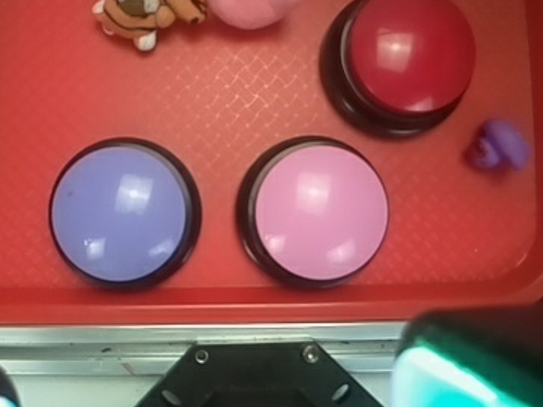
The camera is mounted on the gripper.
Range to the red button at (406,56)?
0.268 meters
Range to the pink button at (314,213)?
0.260 meters
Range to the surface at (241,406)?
0.238 meters
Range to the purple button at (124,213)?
0.244 meters
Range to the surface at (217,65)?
0.289 meters
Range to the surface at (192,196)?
0.256 meters
